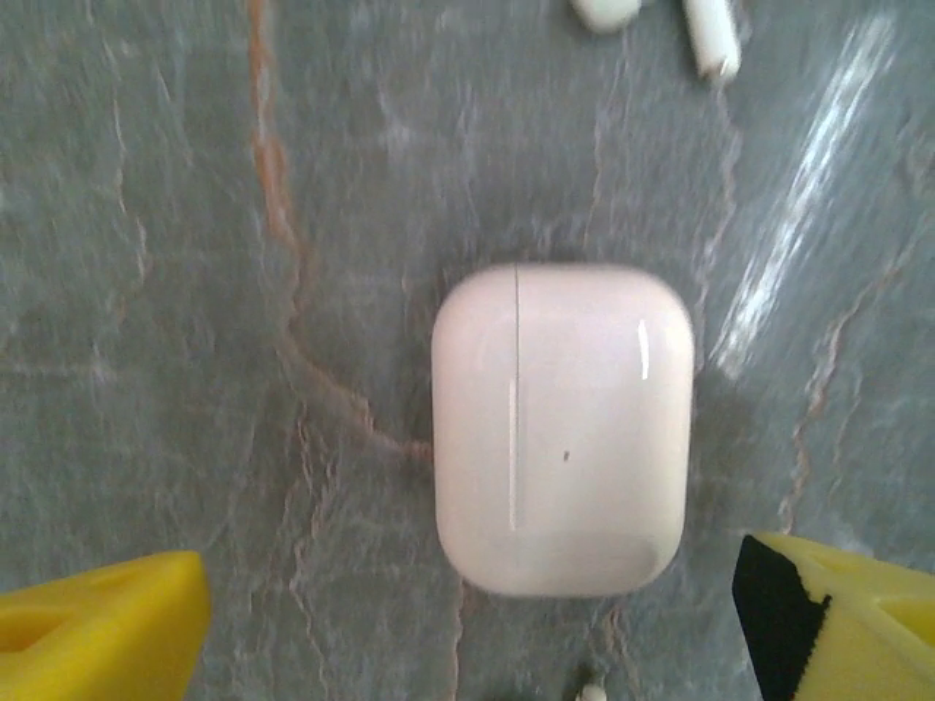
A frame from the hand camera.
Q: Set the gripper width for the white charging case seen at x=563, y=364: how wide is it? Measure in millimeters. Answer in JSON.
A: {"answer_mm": 44}
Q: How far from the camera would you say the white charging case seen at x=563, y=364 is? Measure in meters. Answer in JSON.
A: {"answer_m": 0.094}
